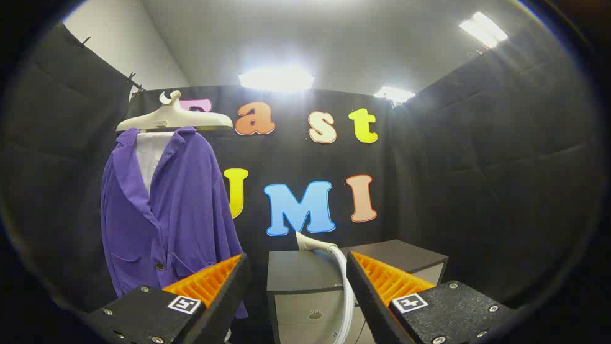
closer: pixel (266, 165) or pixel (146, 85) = pixel (266, 165)
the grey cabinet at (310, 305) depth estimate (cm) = 37
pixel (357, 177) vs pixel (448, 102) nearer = pixel (448, 102)
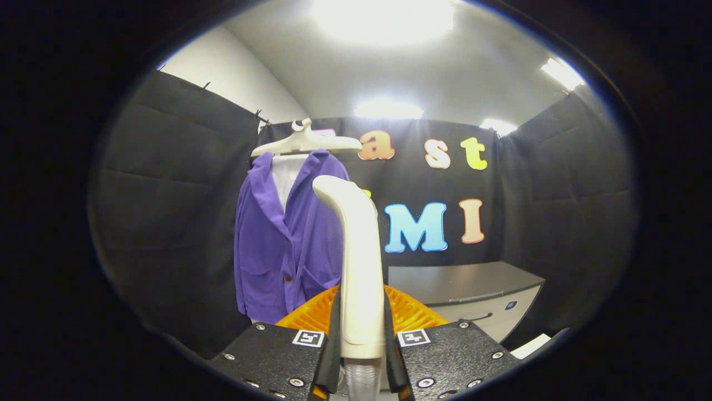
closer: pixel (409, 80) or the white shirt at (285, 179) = white shirt at (285, 179)
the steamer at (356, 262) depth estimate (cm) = 13
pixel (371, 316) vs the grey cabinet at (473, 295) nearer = pixel (371, 316)
